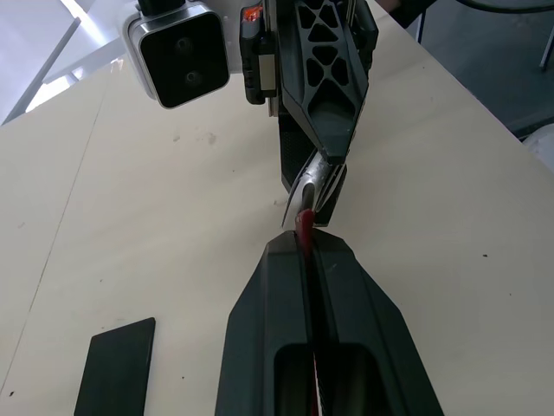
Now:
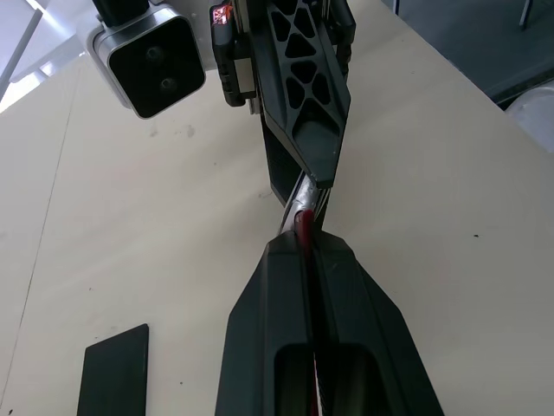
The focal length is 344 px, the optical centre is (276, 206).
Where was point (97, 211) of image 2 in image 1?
[114, 208]
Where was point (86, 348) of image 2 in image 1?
[92, 337]
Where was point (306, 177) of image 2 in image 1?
moved
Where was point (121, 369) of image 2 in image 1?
[124, 360]
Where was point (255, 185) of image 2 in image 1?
[270, 194]
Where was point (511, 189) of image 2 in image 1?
[519, 214]
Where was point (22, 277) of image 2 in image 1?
[36, 265]
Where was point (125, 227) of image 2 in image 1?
[141, 225]
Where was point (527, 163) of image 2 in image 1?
[537, 190]
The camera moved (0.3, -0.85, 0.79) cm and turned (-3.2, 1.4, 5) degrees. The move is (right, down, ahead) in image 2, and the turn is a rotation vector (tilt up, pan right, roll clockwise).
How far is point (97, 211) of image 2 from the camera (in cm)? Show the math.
Same point in image 1: (114, 208)
Lens distortion: small
With the camera's turn undone = (114, 208) rotated by (3.2, -1.4, -5) degrees = (104, 203)
Disparity in y = 203 - 211 = -8 px, too small to triangulate
Depth by eye ≈ 34.9 cm
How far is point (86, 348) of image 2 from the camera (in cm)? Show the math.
Same point in image 1: (92, 337)
Lens distortion: small
With the camera's turn undone = (92, 337) rotated by (3.2, -1.4, -5) degrees = (96, 333)
Disparity in y = 333 - 348 = -15 px
Pixels from centre = 333 - 206 = 127 px
Depth = (focal length * move down - pixels from centre * move ahead) / disparity = (344 * (-0.85) - 127 * 0.79) / (-15) = (-292.4 - 100.33) / (-15) = -392.73 / (-15) = 26.2 cm
